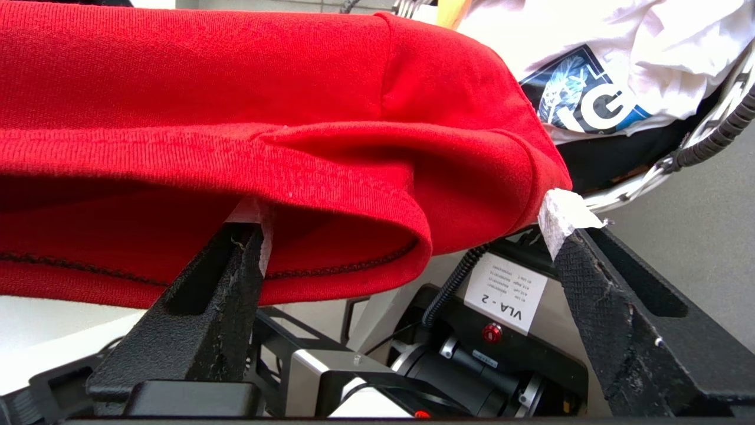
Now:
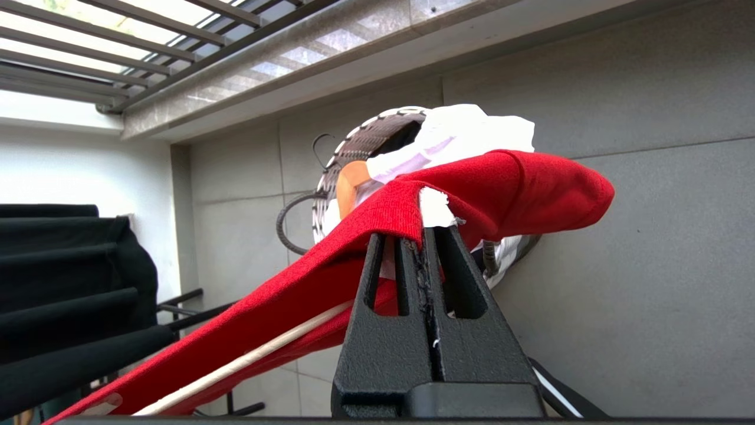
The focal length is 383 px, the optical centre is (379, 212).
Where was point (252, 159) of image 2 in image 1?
out of view
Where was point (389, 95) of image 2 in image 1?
out of view
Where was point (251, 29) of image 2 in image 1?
out of view
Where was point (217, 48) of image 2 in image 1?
out of view
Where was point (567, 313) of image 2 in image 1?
[650, 240]
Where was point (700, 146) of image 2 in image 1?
out of view
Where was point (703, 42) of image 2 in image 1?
out of view
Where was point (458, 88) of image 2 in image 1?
out of view
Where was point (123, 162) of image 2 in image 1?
out of view
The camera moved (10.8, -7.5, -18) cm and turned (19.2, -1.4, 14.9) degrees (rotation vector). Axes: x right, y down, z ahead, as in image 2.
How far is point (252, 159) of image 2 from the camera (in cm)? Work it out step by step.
In image 1: out of view, so can't triangulate
Depth ≈ 134.2 cm
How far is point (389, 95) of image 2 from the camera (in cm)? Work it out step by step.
In image 1: out of view, so can't triangulate
Depth ≈ 97.0 cm
